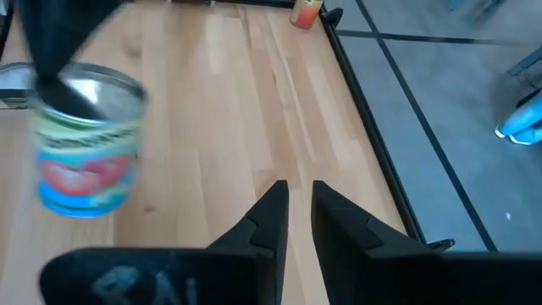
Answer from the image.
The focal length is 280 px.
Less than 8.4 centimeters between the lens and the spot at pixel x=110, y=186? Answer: Nope.
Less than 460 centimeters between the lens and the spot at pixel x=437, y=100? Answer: Yep.
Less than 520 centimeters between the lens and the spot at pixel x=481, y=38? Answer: Yep.
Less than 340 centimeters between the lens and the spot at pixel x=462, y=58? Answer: Yep.
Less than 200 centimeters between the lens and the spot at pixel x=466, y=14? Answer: Nope.
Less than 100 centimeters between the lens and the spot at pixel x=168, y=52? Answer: Yep.
